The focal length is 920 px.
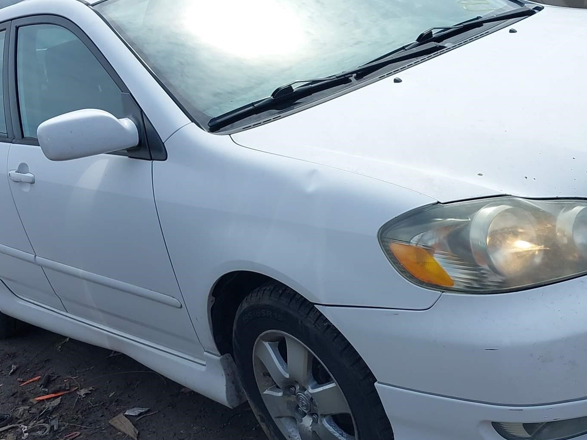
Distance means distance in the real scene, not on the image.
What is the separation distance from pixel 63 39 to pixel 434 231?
1.96m

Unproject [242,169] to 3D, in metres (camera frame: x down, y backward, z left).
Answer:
(-0.15, -2.70, 0.15)

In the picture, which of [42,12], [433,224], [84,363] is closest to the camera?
[433,224]

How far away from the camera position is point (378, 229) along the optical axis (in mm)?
2308

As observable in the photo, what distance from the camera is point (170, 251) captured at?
9.83 feet

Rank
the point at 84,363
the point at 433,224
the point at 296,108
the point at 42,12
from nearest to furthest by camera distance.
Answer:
the point at 433,224 → the point at 296,108 → the point at 42,12 → the point at 84,363

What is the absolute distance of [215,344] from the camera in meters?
3.05

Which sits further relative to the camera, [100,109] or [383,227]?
[100,109]

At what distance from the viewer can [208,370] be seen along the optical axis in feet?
10.4

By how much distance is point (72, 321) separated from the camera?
13.2 ft

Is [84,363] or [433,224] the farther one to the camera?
[84,363]

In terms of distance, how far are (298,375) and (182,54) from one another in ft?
3.90

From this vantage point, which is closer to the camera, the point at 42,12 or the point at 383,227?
the point at 383,227

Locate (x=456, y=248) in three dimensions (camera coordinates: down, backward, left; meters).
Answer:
(0.07, -2.23, -0.40)

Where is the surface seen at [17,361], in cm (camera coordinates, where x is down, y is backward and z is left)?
(75, -494, 146)

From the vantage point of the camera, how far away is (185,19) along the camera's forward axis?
3.34 metres

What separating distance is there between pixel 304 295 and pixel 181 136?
75 centimetres

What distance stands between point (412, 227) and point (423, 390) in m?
0.42

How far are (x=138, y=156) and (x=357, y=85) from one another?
2.50 feet

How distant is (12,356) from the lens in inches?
198

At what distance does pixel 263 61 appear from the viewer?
3.16 m

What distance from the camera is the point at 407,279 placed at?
7.43 ft

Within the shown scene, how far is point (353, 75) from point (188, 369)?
118 cm
